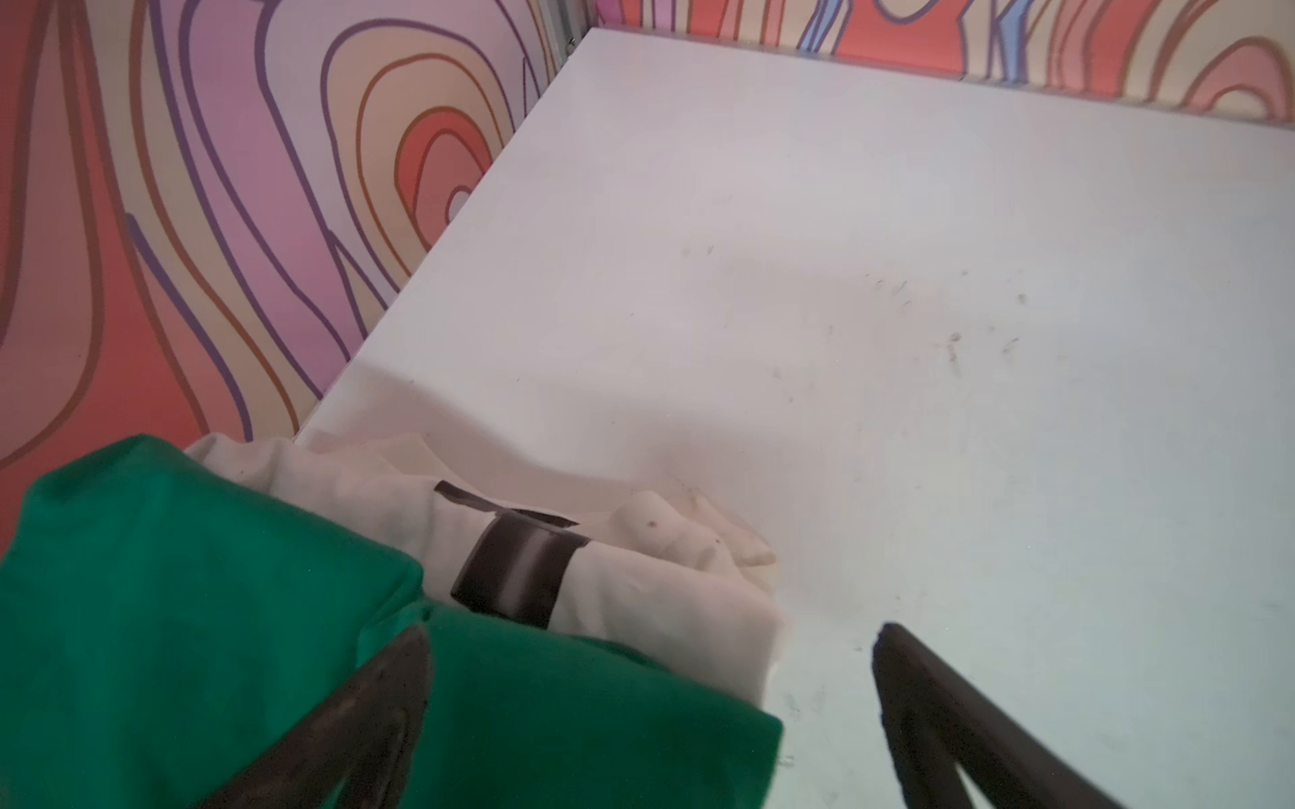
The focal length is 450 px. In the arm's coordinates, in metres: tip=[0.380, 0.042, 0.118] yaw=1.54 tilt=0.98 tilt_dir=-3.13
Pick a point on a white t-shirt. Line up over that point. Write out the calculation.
White t-shirt: at (651, 595)
Going straight down, the gripper lands at: (655, 663)
Offset right in the picture ~ -0.002 m
Offset up in the picture ~ 0.018 m
Picture right, in the arm's axes = (cos(yaw), sin(yaw)) = (cos(1.54), sin(1.54)) = (0.031, 1.000)
Picture up, in the arm's axes = (-sin(yaw), cos(yaw)) = (-1.000, 0.031)
Move = offset right * picture right + offset up * picture up = -0.002 * (0.031, 1.000) + 0.018 * (-1.000, 0.031) = (-0.018, -0.001) m
Target = tip + move = (0.380, 0.042) + (-0.018, -0.001) = (0.362, 0.041) m
Distance to move = sqrt((-0.018)**2 + (-0.001)**2) = 0.018 m
Lined up to begin with (within 0.02 m)? 0.018 < 0.02, so yes
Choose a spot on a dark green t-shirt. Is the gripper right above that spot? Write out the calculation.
Dark green t-shirt: at (176, 631)
Going straight down, the gripper lands at: (655, 663)
Offset right in the picture ~ -0.126 m
Offset up in the picture ~ 0.009 m
Picture right, in the arm's axes = (cos(yaw), sin(yaw)) = (cos(1.54), sin(1.54)) = (0.031, 1.000)
Picture up, in the arm's axes = (-sin(yaw), cos(yaw)) = (-1.000, 0.031)
Move = offset right * picture right + offset up * picture up = -0.126 * (0.031, 1.000) + 0.009 * (-1.000, 0.031) = (-0.013, -0.126) m
Target = tip + move = (0.380, 0.042) + (-0.013, -0.126) = (0.367, -0.084) m
Distance to move = sqrt((-0.013)**2 + (-0.126)**2) = 0.127 m
Lined up (within 0.02 m)? 0.127 >= 0.02, so no
